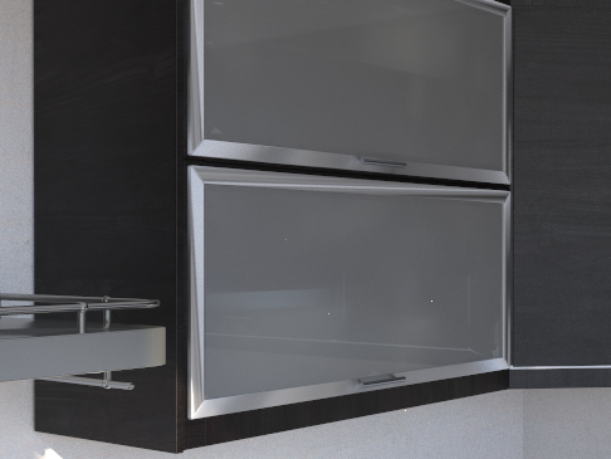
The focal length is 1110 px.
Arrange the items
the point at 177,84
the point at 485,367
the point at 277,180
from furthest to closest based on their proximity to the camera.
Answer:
the point at 485,367 → the point at 277,180 → the point at 177,84

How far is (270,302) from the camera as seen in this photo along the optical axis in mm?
1797

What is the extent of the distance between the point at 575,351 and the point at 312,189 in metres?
0.81

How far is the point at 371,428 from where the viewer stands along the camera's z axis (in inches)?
101

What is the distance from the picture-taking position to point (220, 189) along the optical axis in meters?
1.72

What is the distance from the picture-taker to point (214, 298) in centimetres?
171

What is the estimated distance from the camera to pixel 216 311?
171 cm

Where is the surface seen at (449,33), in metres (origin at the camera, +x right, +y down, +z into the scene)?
(0.28, -0.39, 2.18)

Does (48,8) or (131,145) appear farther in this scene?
(48,8)

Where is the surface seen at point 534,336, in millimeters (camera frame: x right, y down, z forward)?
(489, 228, 2345)

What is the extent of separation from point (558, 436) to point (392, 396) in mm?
1108

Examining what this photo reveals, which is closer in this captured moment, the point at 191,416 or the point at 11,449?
the point at 191,416

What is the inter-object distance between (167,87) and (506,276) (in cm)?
95

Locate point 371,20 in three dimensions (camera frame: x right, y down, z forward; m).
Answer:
(0.12, -0.37, 2.00)

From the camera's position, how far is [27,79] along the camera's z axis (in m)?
1.89

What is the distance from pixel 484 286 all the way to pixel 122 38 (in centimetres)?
93

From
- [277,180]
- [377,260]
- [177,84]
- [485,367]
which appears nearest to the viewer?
[177,84]

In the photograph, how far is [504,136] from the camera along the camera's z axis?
2.32m

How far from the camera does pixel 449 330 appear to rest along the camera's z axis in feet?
7.12

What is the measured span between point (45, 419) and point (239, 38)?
2.28 ft

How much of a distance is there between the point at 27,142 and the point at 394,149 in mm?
639

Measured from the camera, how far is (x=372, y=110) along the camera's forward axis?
6.55ft
